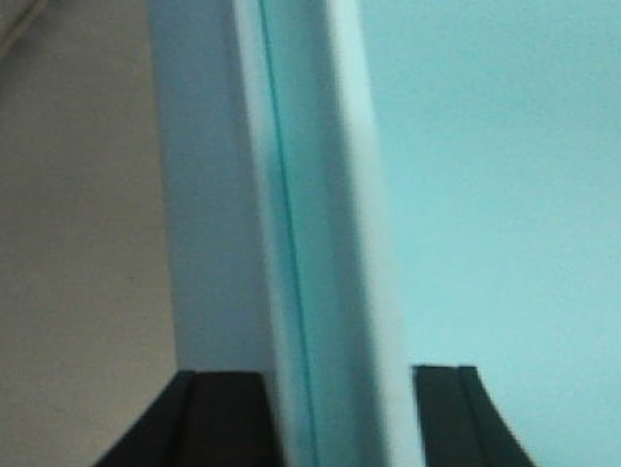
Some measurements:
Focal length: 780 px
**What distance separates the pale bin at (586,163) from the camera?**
22.0cm

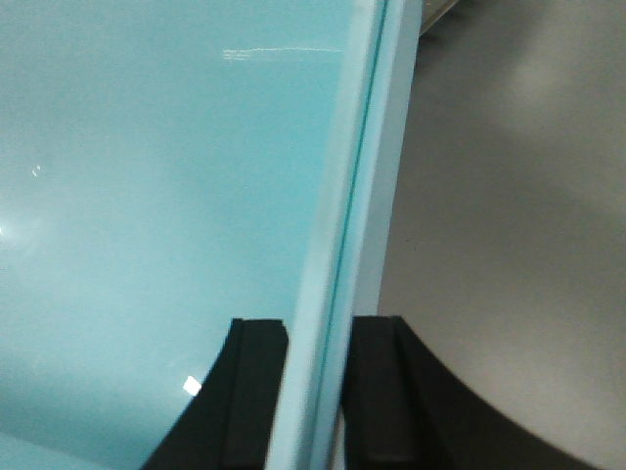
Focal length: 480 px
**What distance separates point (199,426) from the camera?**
7.5cm

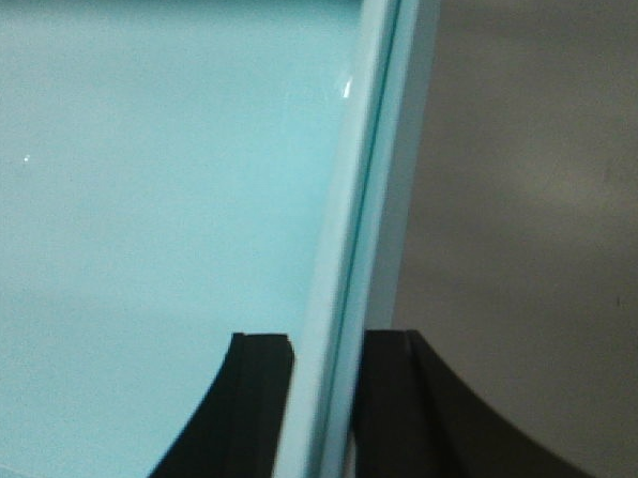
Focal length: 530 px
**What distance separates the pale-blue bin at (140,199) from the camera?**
20.9cm

